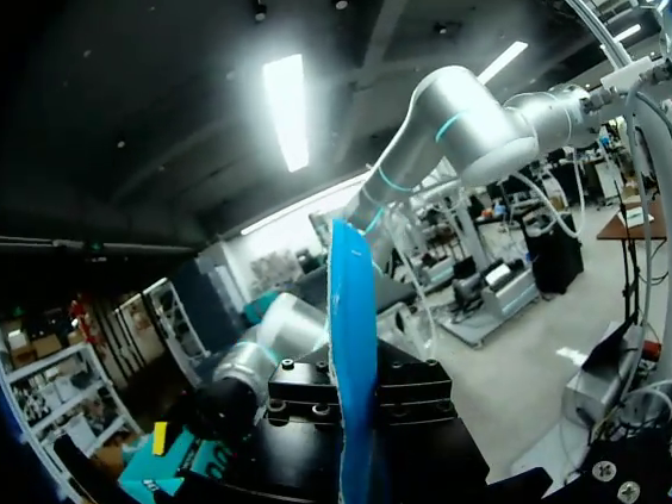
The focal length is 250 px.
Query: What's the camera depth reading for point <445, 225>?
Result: 378 centimeters
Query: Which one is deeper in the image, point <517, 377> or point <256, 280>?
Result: point <256, 280>
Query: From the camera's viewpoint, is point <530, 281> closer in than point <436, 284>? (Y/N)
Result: Y
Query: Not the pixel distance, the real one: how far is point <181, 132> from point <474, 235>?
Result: 336 centimeters
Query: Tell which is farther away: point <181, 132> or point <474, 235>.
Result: point <181, 132>
